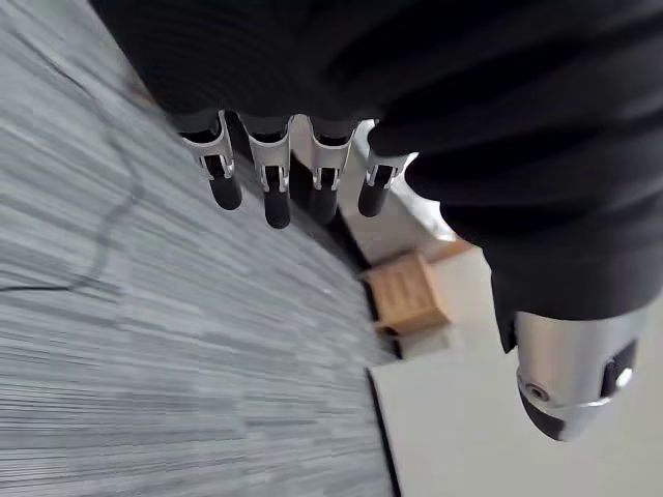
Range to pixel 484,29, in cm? about 7.3 centimetres
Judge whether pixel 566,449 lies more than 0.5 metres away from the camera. yes
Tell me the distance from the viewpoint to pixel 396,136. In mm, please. about 78 millimetres
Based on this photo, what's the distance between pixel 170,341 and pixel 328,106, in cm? about 70.7 centimetres
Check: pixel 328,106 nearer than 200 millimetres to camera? yes
